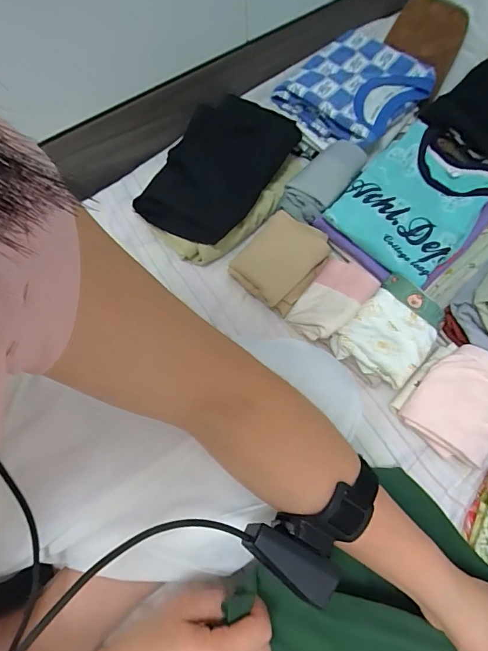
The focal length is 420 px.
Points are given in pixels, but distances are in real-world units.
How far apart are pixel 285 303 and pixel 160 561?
0.30 metres

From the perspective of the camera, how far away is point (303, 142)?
0.62 meters

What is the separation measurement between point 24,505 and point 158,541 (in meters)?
0.12

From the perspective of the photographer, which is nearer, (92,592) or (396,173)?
(92,592)

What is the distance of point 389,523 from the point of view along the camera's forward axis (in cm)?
30.4

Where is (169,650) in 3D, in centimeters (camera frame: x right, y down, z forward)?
(-4.9, 21.4, 27.7)

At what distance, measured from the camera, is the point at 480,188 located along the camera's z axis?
0.53 m

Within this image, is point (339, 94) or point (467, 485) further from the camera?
point (339, 94)

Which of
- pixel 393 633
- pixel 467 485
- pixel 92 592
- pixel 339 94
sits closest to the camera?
pixel 393 633

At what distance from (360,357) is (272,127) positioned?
35.2 cm

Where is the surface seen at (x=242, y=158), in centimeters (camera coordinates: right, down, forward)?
(-0.1, -21.9, 55.1)

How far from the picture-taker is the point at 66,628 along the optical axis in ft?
1.22

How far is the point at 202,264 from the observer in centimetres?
56.4

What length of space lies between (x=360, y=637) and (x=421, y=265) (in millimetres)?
378

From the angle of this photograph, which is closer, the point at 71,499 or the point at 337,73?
the point at 71,499

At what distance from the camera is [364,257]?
1.709ft

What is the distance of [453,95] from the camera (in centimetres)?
60.6

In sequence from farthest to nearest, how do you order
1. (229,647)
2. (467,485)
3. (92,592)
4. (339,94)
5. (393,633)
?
(339,94), (467,485), (92,592), (393,633), (229,647)

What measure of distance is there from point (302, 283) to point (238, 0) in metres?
0.40

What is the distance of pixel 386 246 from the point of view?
50.4 centimetres

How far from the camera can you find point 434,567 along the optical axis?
11.77 inches

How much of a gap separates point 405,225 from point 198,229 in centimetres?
25.7

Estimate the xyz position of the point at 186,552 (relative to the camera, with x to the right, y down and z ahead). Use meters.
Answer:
(-0.049, 0.195, 0.360)
